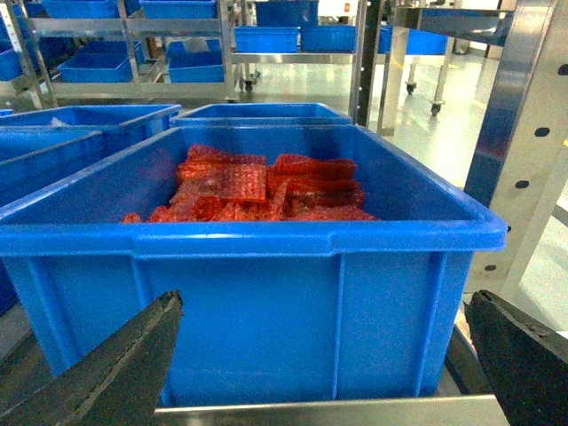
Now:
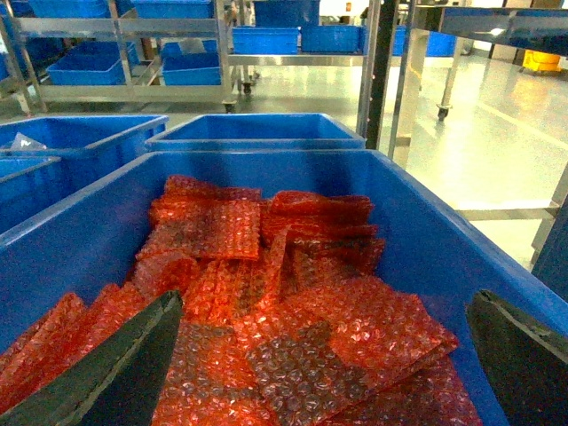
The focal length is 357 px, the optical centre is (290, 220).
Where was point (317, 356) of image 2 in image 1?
hidden
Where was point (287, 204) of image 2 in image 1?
[288, 164]
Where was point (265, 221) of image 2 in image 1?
[270, 179]
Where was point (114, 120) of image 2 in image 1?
[134, 108]
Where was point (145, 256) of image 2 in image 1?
[177, 200]
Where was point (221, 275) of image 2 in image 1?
[237, 210]
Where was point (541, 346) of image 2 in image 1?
on the gripper
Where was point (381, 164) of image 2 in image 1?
[364, 135]
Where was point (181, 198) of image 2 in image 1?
[201, 162]
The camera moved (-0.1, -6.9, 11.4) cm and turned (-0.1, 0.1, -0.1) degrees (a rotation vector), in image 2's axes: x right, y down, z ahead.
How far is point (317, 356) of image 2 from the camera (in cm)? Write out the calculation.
Same point in image 1: hidden, so can't triangulate
Depth: about 24.9 cm
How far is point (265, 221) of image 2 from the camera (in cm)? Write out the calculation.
Same point in image 1: (270, 179)
Lens distortion: small
Corrected for the turn = (270, 179) rotated by (0.1, -0.1, 0.1) degrees = (269, 178)
Parallax in y = 178 - 221 = -43 px
Pixels from centre = 178 - 220 = -42 px
Depth = (focal length * move down - pixels from centre * move ahead) / parallax = (357 * (-6.9) - (-42) * 11.4) / (-43) = (-2463.3 - (-478.8)) / (-43) = -1984.5 / (-43) = 46.2 cm
